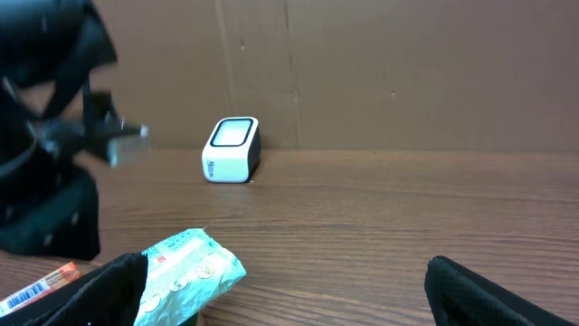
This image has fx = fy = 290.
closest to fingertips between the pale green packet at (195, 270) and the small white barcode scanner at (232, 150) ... pale green packet
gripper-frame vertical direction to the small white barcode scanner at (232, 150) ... down
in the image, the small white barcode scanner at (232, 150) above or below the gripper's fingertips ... above
